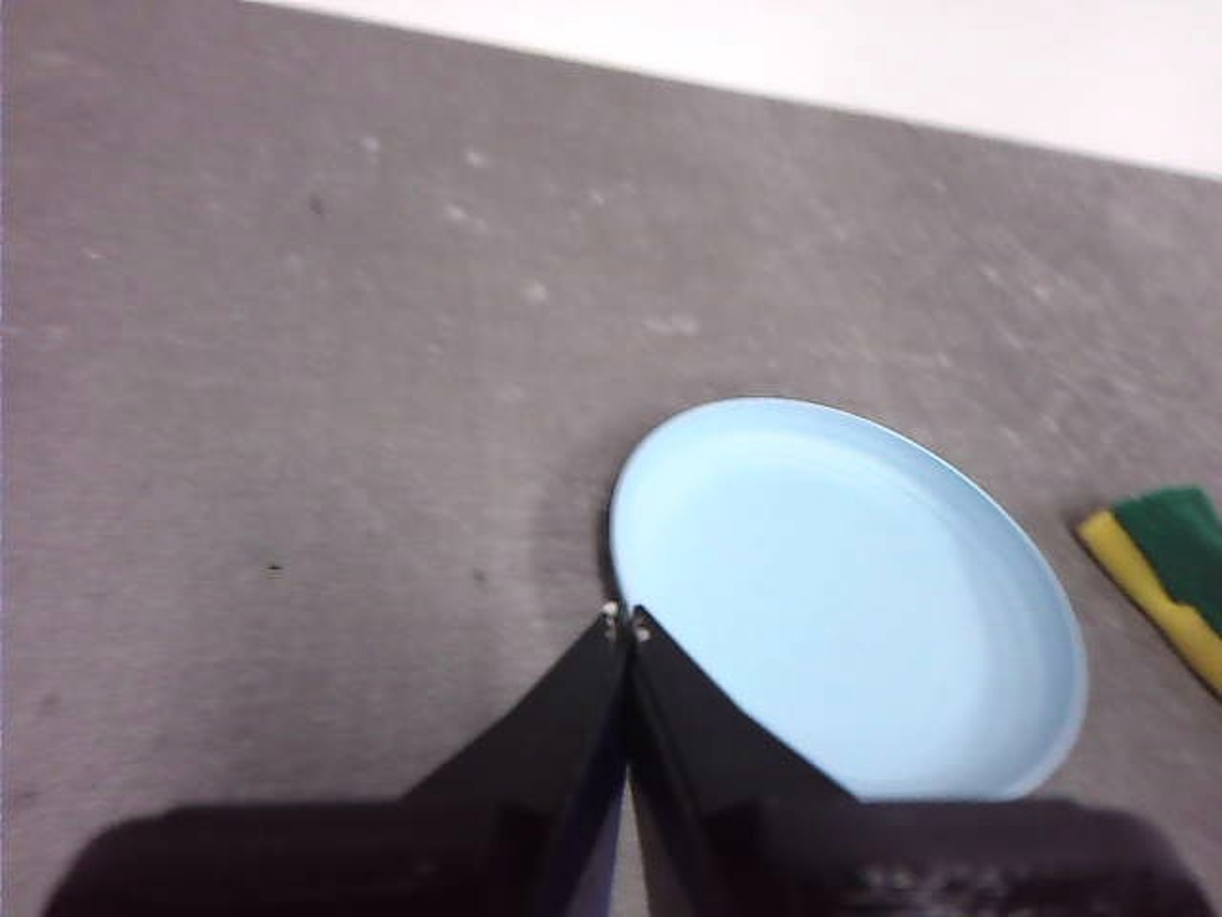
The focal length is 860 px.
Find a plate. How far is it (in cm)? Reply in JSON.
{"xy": [846, 583], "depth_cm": 38.4}
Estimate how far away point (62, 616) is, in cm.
28.6
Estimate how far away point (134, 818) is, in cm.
25.1
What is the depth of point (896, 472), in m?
0.43
